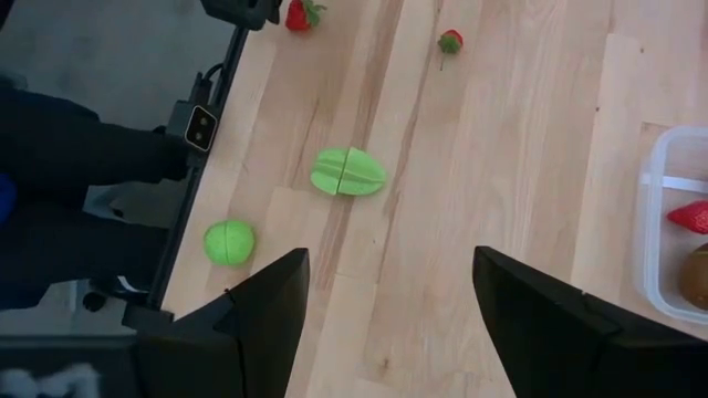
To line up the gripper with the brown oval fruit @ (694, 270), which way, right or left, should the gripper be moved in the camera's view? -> Right.
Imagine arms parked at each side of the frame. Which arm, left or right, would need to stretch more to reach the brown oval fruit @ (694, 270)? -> Left.
